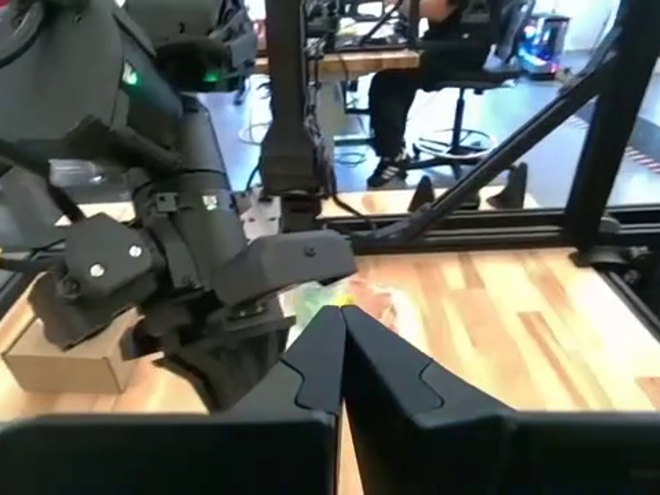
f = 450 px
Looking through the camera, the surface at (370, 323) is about 0.09 m away.
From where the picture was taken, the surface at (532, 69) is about 3.84 m away.
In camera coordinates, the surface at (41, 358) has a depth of 0.39 m.
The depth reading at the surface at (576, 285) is 0.54 m.
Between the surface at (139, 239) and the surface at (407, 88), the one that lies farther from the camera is the surface at (407, 88).
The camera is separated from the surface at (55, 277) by 0.18 m.
